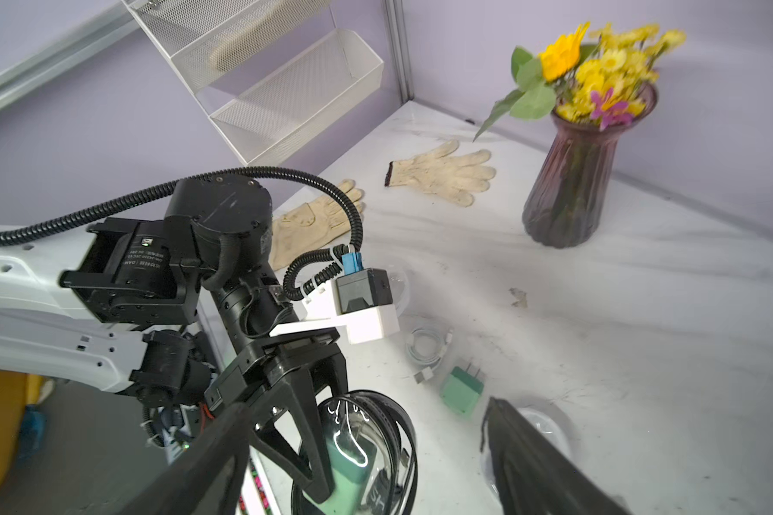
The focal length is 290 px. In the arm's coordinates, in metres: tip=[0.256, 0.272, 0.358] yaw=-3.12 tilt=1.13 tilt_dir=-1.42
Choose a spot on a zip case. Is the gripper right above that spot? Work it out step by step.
Zip case: at (403, 451)
Going straight down, the gripper lands at: (419, 456)
Offset right in the picture ≈ -0.011 m
Offset up in the picture ≈ 0.003 m
Picture right, in the arm's axes = (cos(yaw), sin(yaw)) = (cos(-3.12), sin(-3.12)) = (-1.000, -0.022)
Picture up, in the arm's axes = (-sin(yaw), cos(yaw)) = (0.022, -1.000)
Move = offset right × picture right + offset up × picture up = -0.011 × (-1.000, -0.022) + 0.003 × (0.022, -1.000) = (0.011, -0.003) m
Goal = tip + move = (0.256, 0.272) + (0.011, -0.003) = (0.267, 0.269) m
Length of the move = √(0.011² + (-0.003)²) = 0.011 m
Lined up (within 0.02 m)? 0.011 < 0.02, so yes
